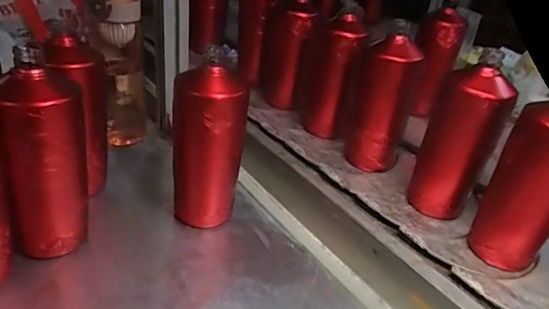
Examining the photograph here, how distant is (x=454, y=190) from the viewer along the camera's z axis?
0.57 meters

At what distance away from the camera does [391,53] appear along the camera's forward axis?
2.106 ft

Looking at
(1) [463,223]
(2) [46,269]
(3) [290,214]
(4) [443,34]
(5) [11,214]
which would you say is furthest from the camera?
(4) [443,34]

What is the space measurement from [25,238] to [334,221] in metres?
0.36

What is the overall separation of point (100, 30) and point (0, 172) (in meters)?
0.33

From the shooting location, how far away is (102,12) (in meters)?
0.66

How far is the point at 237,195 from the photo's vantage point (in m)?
0.63

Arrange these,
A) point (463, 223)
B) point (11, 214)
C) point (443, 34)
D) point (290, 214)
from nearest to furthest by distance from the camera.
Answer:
point (11, 214)
point (463, 223)
point (290, 214)
point (443, 34)

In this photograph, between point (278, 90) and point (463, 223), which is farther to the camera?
point (278, 90)

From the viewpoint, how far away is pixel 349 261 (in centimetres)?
59.2

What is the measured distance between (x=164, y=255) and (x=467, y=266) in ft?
1.15

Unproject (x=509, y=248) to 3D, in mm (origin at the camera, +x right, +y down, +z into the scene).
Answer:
(268, 107, 505)

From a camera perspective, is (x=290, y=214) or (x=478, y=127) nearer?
(x=478, y=127)

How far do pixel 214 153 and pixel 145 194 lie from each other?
0.16 m

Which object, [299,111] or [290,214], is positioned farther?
[299,111]

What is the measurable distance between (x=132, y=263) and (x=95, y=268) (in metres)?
0.04

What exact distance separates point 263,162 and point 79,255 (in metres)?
0.32

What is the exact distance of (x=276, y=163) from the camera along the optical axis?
69.1cm

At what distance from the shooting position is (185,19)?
781 millimetres

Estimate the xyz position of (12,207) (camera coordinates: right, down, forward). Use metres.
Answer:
(-0.249, 0.050, 0.419)

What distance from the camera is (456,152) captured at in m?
0.55

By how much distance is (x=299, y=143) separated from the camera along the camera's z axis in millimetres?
732

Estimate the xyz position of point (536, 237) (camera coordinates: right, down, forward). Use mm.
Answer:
(291, 92, 491)
